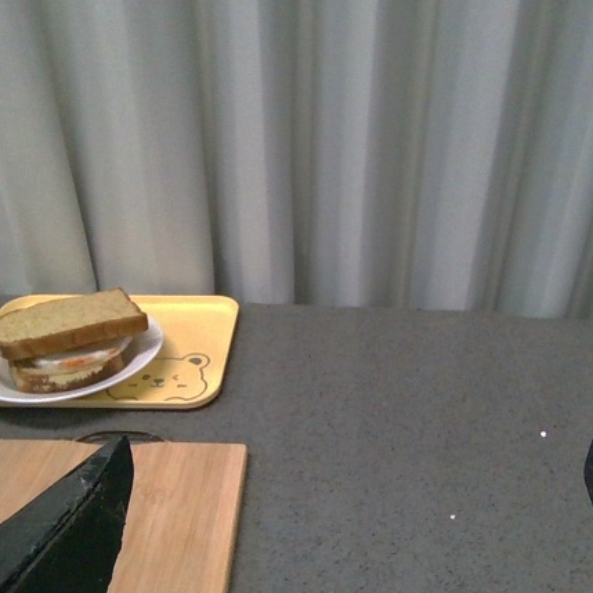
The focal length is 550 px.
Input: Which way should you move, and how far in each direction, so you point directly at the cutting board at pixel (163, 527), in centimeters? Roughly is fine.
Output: left by 11, down by 26
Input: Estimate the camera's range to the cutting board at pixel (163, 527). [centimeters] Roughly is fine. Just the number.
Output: 41
